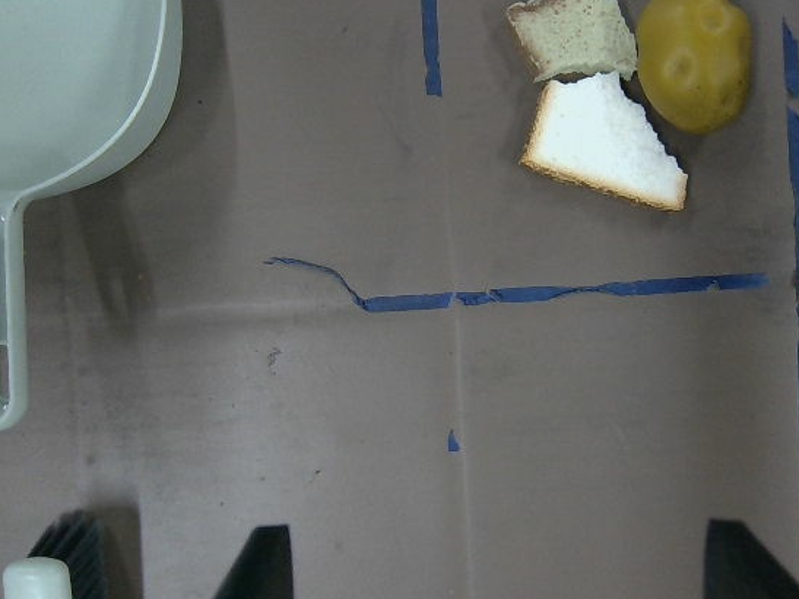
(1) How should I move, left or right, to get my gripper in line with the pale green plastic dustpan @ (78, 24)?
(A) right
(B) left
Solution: (B)
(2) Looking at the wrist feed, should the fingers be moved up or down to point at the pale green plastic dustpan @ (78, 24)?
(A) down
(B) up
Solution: (B)
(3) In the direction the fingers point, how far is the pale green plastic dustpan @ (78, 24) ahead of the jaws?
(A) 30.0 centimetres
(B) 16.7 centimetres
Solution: (A)
